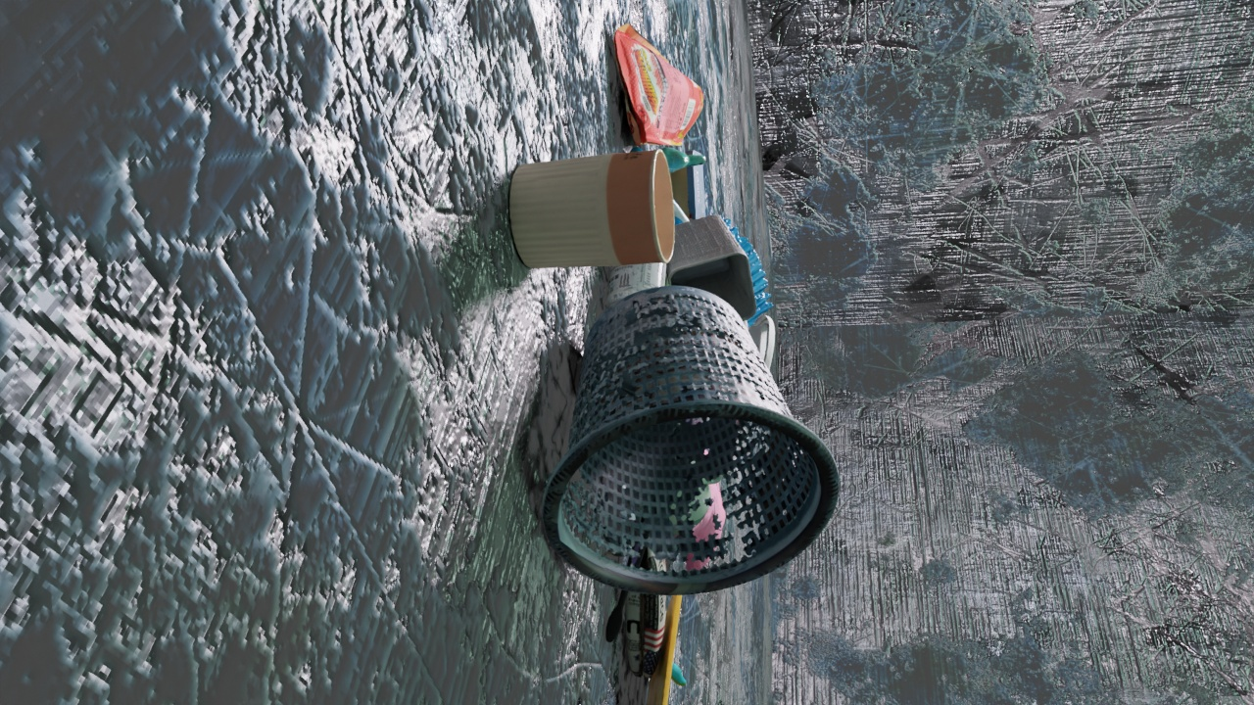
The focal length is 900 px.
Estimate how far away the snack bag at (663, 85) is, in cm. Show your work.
Edge pixels: (629, 24), (652, 144)
Real size parallel to the image plane ≈ 14.2 cm
Size in pixels = sqrt((652 - 629)^2 + (144 - 24)^2) = 122 px
Distance = focal length * real size / size in pixels = 900 * 14.2 / 122 = 104.8 cm
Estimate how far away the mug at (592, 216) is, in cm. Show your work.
Edge pixels: (509, 210), (673, 210)
Real size parallel to the image plane ≈ 12.4 cm
Size in pixels = 673 - 509 = 164 px
Distance = focal length * real size / size in pixels = 900 * 12.4 / 164 = 68.0 cm
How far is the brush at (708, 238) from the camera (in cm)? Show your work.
Edge pixels: (657, 150), (754, 323)
Real size parallel to the image plane ≈ 24.7 cm
Size in pixels = sqrt((754 - 657)^2 + (323 - 150)^2) = 198 px
Distance = focal length * real size / size in pixels = 900 * 24.7 / 198 = 112.3 cm
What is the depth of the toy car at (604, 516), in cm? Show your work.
Edge pixels: (602, 484), (624, 560)
Real size parallel to the image plane ≈ 7.5 cm
Size in pixels = sqrt((624 - 602)^2 + (560 - 484)^2) = 79 px
Distance = focal length * real size / size in pixels = 900 * 7.5 / 79 = 85.4 cm
